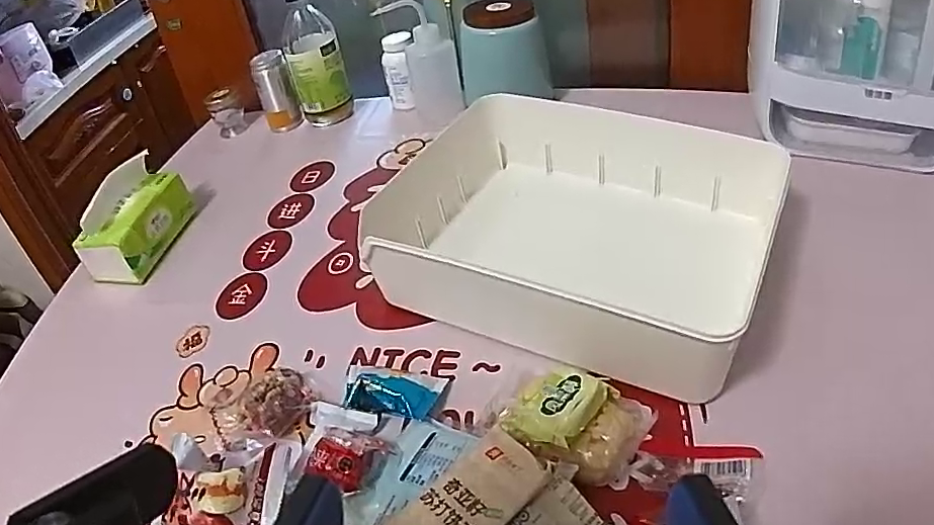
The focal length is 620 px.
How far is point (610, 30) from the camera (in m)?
0.763
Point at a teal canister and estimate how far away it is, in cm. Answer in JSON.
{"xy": [504, 47], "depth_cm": 66.8}
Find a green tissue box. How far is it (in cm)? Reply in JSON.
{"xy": [139, 211], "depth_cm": 59.8}
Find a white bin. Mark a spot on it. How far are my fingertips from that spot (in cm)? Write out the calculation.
Where the fingertips would meet: pixel (508, 492), depth ≈ 12.9 cm
White bin: pixel (594, 239), depth ≈ 56.5 cm
Ahead = object depth - fingertip depth = 56.5 - 12.9 = 43.6 cm
Right of the fingertips ≈ 8.3 cm
Down from the fingertips ≈ -11.3 cm
Straight-line distance = √(ahead² + right² + down²) = √(43.6² + 8.3² + (-11.3)²) = 45.8 cm
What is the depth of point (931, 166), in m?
0.575
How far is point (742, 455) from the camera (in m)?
0.398
